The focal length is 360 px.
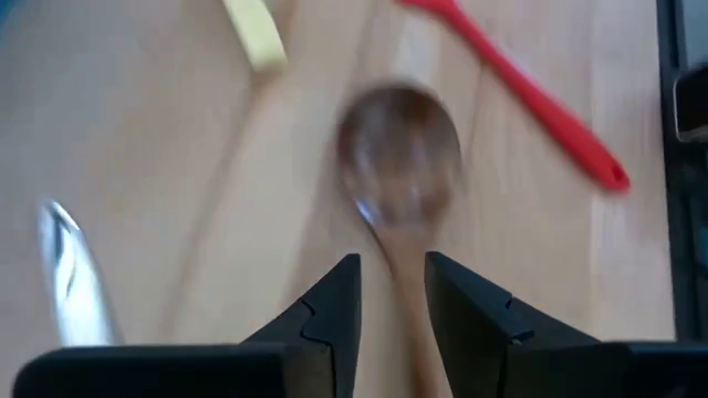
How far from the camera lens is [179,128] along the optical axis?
172 mm

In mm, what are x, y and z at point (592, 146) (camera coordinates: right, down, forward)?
(129, -31, 194)

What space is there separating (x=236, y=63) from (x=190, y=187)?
0.230ft

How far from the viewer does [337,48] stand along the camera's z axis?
197 mm

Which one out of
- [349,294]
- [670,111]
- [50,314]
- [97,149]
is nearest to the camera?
[349,294]

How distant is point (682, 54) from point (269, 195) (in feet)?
0.901

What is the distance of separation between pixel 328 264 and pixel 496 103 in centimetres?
13.0

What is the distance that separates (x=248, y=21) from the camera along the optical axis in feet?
0.587

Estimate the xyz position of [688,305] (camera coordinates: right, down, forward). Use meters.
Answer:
(0.170, 0.053, 0.182)

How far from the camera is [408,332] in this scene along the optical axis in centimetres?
15.9

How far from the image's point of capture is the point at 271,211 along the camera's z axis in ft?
0.548

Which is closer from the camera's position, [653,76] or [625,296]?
[625,296]

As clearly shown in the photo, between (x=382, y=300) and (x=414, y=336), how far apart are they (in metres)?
0.021

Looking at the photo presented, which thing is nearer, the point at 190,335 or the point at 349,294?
the point at 349,294

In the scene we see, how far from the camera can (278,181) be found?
6.75 inches

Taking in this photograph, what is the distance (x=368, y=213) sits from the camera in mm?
170

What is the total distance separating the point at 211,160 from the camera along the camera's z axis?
170mm

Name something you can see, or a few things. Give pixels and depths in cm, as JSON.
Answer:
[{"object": "knife", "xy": [75, 275], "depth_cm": 14.9}, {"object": "wooden spoon", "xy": [401, 166], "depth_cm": 17.1}]
